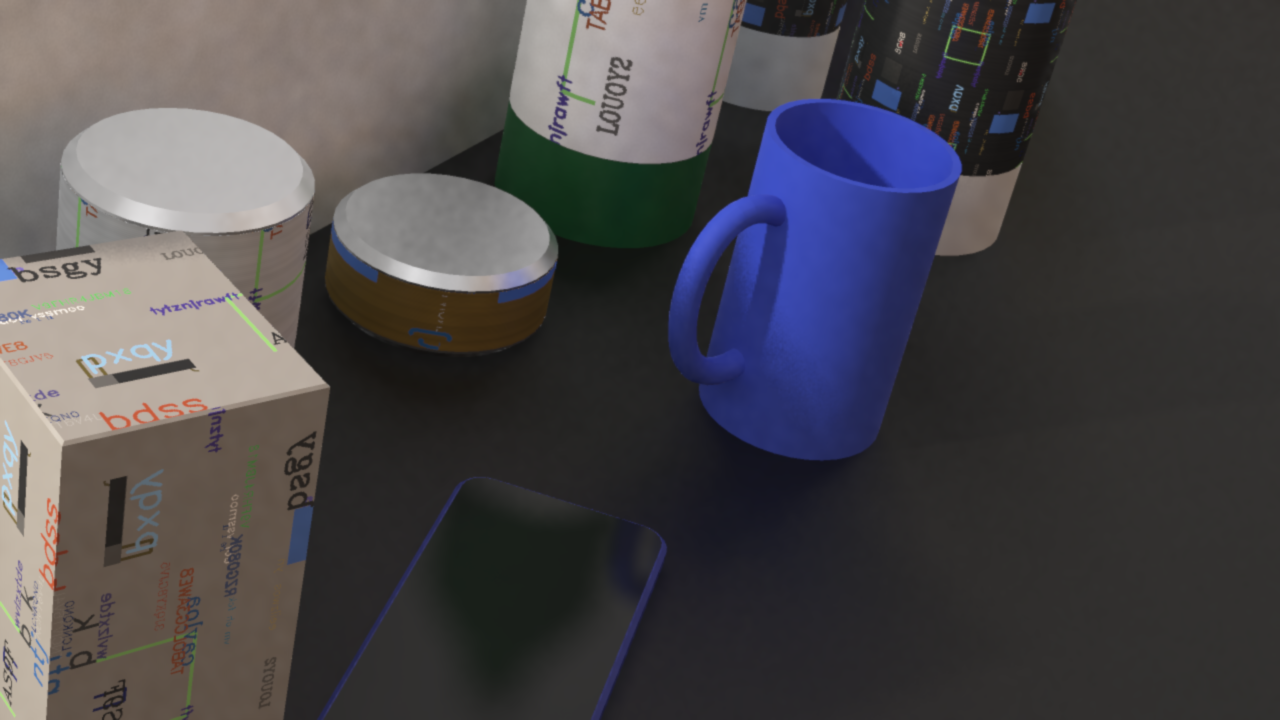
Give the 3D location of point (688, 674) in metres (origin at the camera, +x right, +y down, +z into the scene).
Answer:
(0.015, 0.096, 0.611)

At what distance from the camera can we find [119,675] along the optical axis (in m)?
0.49

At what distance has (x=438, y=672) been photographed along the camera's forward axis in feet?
1.89

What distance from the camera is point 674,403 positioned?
0.74m

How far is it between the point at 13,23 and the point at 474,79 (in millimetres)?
297

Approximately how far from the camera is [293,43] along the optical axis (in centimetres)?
72.4

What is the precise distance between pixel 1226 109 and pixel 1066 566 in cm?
49.3

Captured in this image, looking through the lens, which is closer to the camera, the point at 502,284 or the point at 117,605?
the point at 117,605

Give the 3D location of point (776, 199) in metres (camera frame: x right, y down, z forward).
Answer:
(0.047, -0.055, 0.682)

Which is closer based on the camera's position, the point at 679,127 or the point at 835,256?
the point at 835,256

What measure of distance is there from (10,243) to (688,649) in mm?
248

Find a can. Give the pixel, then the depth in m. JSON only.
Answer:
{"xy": [440, 265], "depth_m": 0.721}

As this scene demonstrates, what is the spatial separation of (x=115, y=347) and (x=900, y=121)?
1.115 feet

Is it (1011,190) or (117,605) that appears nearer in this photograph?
(117,605)

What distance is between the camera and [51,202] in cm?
63.8

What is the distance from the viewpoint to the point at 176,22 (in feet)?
2.15

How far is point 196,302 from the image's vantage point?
50.0cm

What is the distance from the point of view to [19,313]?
1.577ft
